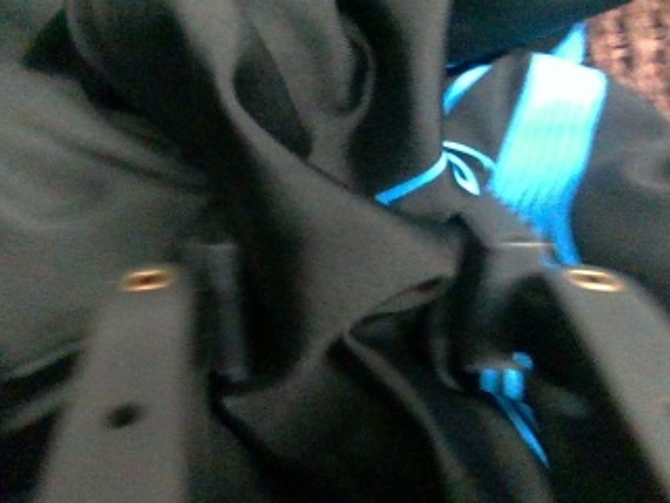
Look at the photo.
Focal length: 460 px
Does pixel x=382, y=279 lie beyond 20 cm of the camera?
No.
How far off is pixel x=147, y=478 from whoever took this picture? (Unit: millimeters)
48 mm.
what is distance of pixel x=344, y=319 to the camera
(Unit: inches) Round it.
3 in.
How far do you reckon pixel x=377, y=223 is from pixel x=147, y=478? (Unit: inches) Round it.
2 in.
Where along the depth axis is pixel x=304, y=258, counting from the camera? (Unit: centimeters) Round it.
9 cm.
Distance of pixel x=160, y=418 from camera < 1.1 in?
No.
